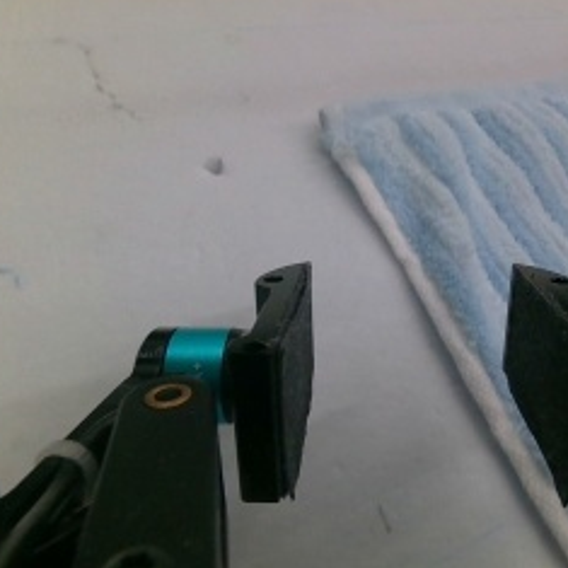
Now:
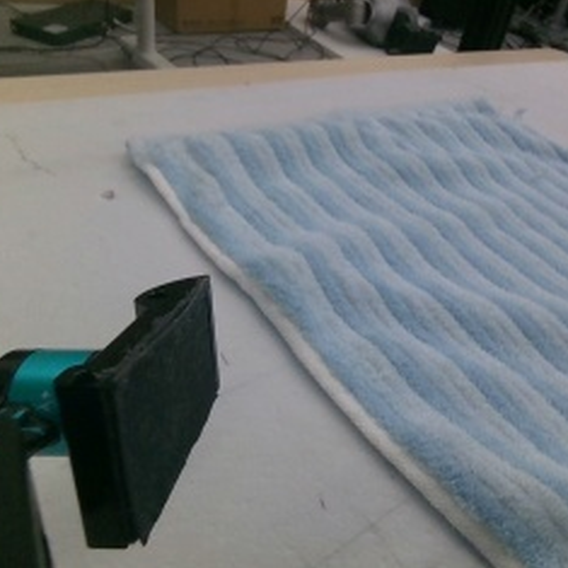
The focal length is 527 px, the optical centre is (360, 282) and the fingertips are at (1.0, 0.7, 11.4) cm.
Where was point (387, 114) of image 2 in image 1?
out of view
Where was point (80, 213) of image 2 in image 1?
[175, 197]
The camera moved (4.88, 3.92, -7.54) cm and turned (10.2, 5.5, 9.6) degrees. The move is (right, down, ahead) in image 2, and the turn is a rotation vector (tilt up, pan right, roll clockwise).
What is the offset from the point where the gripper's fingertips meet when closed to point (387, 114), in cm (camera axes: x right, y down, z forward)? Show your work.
Match in image 1: out of view, so can't triangulate
Depth by eye ≈ 35.0 cm
Right of the camera = (x - centre x) × depth / focal length = (387 - 360) × 35.0 / 527 = 1.8 cm
Down from the camera = (y - centre y) × depth / focal length = (114 - 282) × 35.0 / 527 = -11.2 cm
Offset = (right, down, depth) - fingertips = (1.8, -11.2, 35.0) - (1.0, 0.7, 11.4) = (0.8, -11.9, 23.6) cm
Between the fingers? no
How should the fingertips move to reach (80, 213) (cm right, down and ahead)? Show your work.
Match in image 1: (175, 197)
Lens distortion: small
Without the rotation = (175, 197) rotated by (-10.2, -5.5, -9.6) degrees = (114, 327)
Shift in y = 327 - 213 = 114 px
Pixels from centre = 327 - 282 = 45 px
Depth = (focal length × move down - pixels from centre × move ahead) / shift = (527 × 3.92 - 45 × (-7.54)) / 114 = (2065.84 - (-339.3)) / 114 = 2405.14 / 114 = 21.1 cm
Right of the camera = (x - centre x) × depth / focal length = (80 - 360) × 21.1 / 527 = -11.2 cm
Down from the camera = (y - centre y) × depth / focal length = (213 - 282) × 21.1 / 527 = -2.8 cm
Offset = (right, down, depth) - fingertips = (-11.2, -2.8, 21.1) - (1.0, 0.7, 11.4) = (-12.2, -3.5, 9.7) cm
Between the fingers? no
